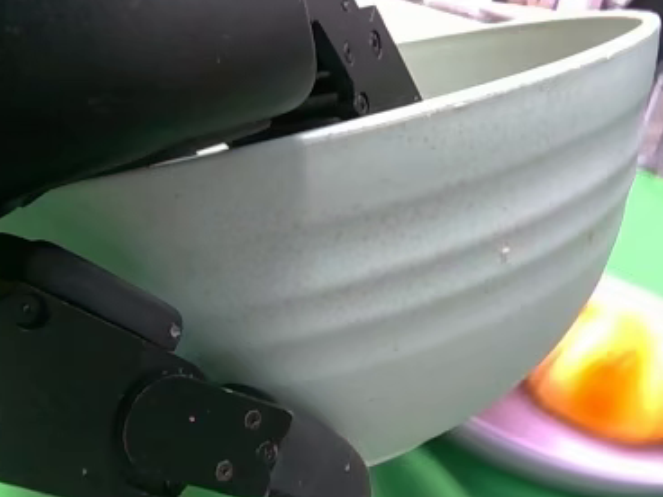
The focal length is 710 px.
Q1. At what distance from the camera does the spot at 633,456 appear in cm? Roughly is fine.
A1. 30

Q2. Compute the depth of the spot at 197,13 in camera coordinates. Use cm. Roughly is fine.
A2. 9

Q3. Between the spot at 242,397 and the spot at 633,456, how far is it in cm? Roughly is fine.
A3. 25

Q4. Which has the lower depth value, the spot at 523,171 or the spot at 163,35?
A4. spot at 163,35

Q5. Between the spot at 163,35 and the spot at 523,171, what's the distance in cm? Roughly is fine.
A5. 7

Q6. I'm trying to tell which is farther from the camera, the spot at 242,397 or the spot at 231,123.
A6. spot at 242,397

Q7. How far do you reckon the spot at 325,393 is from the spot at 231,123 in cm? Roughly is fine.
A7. 7

